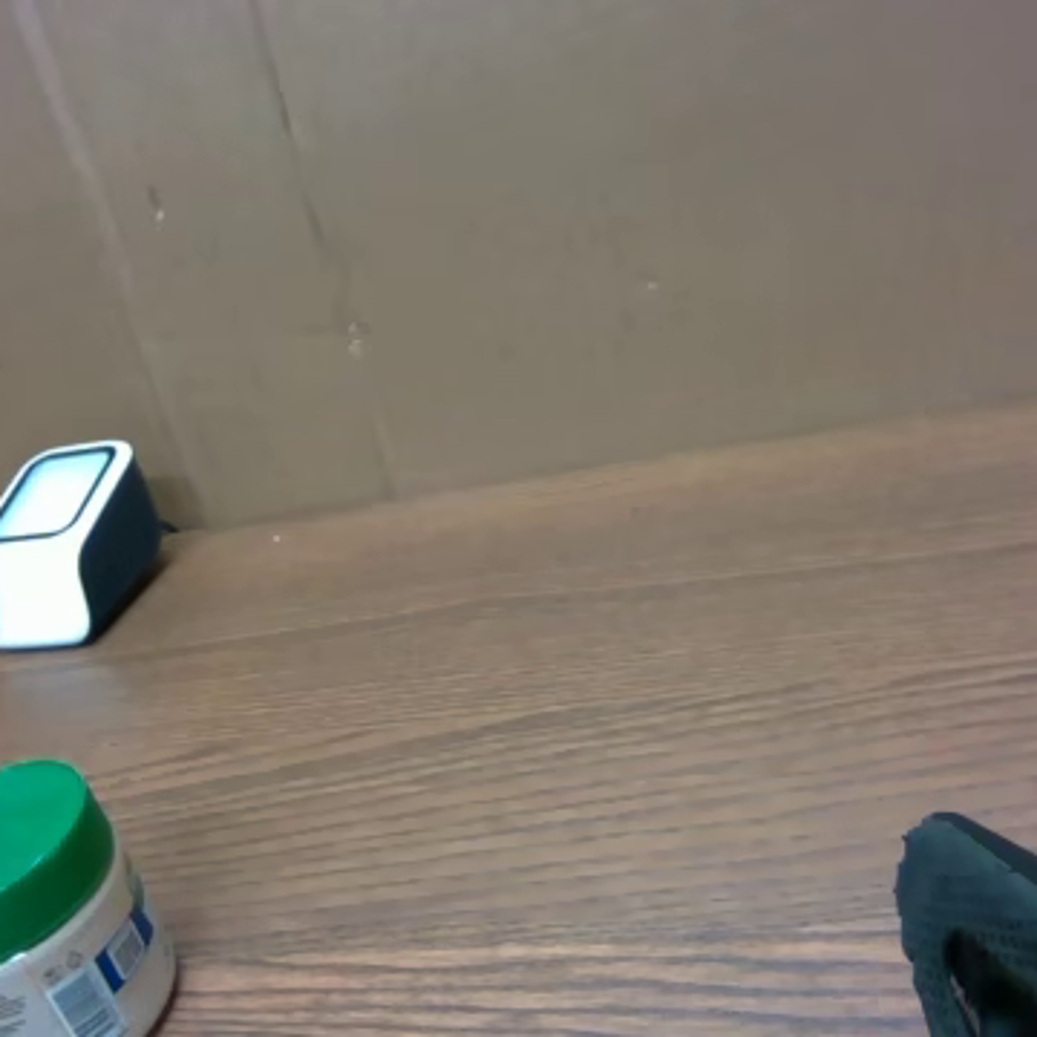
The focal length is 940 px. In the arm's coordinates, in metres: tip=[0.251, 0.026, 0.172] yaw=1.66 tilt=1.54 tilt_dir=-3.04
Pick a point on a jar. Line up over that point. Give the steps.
Jar: pixel (47, 894)
Where the gripper would land: below the image
Error right in the image ≈ -0.149 m
Error up in the image ≈ 0.122 m
Image right, in the arm's axes = (cos(yaw), sin(yaw)) = (cos(1.66), sin(1.66)) = (-0.089, 0.996)
Image up, in the arm's axes = (-sin(yaw), cos(yaw)) = (-0.996, -0.089)
Move = error right · image right + error up · image up = -0.149 · (-0.089, 0.996) + 0.122 · (-0.996, -0.089) = (-0.108, -0.159) m
Target = tip + move = (0.251, 0.026) + (-0.108, -0.159) = (0.143, -0.133) m
Length of the move = √((-0.108)² + (-0.159)²) = 0.192 m
Already lined up (within 0.02 m)? 0.192 ≥ 0.02, so no
